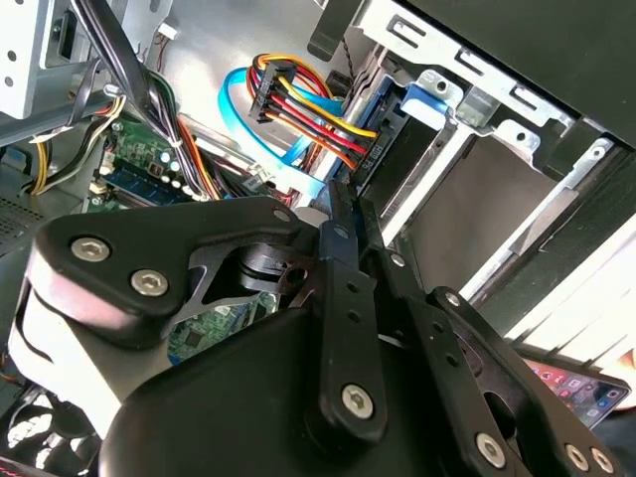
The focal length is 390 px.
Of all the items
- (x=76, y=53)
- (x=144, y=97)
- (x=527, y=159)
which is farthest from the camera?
(x=76, y=53)

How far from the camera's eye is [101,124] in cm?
29.4

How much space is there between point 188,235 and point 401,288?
0.195ft

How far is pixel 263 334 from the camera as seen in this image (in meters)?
0.079

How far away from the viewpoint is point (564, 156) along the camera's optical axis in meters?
0.137

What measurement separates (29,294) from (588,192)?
167 mm

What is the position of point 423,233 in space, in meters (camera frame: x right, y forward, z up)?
(0.080, 0.295, 0.002)

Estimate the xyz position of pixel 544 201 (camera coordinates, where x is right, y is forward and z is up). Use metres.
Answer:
(0.086, 0.148, 0.013)

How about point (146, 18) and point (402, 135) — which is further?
point (146, 18)

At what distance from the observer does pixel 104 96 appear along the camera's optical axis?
0.266 metres

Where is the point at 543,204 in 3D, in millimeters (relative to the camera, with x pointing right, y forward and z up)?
(86, 148, 12)

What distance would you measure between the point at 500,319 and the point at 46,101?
0.259 m

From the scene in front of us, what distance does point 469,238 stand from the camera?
0.739 ft

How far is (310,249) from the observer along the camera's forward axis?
0.114 meters

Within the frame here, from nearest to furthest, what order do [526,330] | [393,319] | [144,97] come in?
[393,319], [144,97], [526,330]

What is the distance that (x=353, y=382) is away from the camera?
0.222ft

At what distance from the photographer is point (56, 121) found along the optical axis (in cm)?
22.7

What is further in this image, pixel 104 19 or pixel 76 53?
pixel 76 53

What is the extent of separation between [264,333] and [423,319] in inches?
1.56

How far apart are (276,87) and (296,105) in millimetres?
10

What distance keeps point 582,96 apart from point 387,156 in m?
0.067

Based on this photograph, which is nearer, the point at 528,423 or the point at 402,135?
the point at 528,423

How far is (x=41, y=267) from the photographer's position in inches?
2.66
